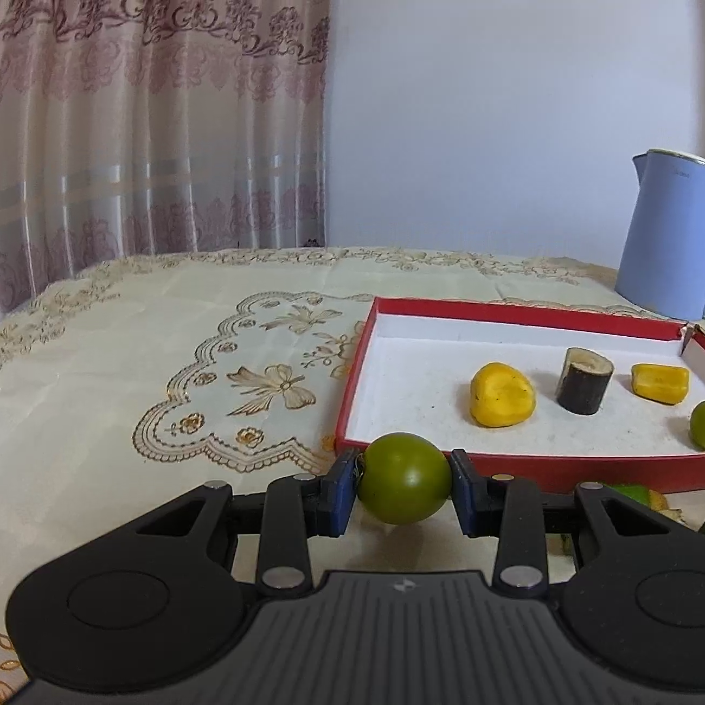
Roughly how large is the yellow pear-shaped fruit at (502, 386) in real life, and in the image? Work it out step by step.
Physical size ≈ 4.1 cm
Edges: (502, 363), (502, 427)
Apparent size = 427 − 363 = 64 px
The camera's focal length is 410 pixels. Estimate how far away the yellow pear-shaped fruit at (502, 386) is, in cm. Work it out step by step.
Distance = focal length × physical size / apparent size = 410 × 4.1 / 64 = 26.3 cm
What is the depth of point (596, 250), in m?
1.10
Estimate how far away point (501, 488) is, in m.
0.10
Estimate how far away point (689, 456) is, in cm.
17.2
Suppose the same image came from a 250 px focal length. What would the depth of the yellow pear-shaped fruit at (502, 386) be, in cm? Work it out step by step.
Distance = focal length × physical size / apparent size = 250 × 4.1 / 64 = 16.0 cm
